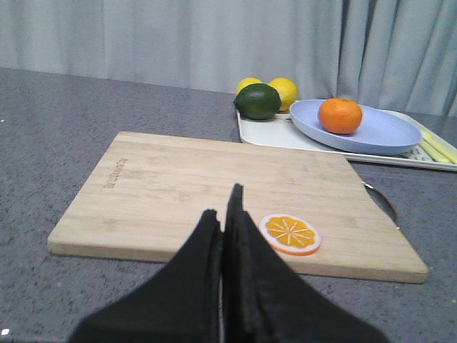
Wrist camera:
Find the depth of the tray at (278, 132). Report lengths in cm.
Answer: 61.9 cm
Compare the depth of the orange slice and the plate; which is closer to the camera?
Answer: the orange slice
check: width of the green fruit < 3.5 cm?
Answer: nope
